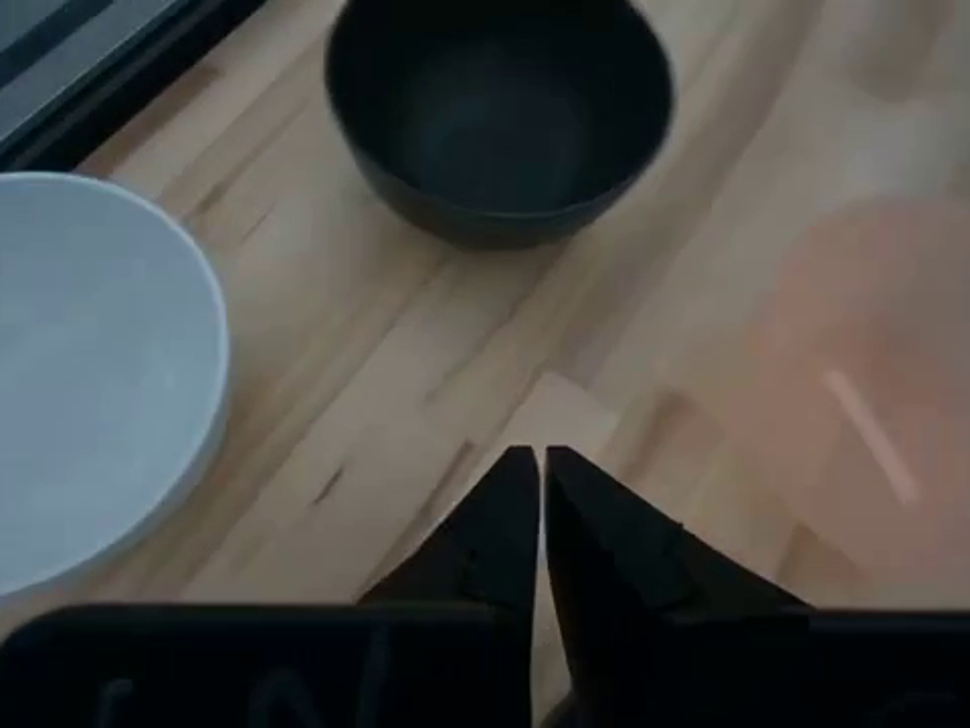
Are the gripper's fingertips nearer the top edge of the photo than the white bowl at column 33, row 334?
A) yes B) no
B

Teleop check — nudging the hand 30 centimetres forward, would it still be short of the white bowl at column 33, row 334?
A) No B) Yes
A

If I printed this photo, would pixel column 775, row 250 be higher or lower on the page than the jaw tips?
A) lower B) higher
B

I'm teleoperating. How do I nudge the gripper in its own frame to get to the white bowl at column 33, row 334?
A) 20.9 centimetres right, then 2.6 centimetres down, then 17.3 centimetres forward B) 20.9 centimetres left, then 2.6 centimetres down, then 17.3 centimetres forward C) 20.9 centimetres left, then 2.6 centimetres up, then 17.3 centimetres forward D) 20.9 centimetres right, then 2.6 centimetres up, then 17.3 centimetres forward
B

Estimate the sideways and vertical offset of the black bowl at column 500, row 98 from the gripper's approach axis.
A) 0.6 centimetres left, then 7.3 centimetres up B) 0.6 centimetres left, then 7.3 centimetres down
A

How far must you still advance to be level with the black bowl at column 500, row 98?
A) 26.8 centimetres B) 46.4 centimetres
A

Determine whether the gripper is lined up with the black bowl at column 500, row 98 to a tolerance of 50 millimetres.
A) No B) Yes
A

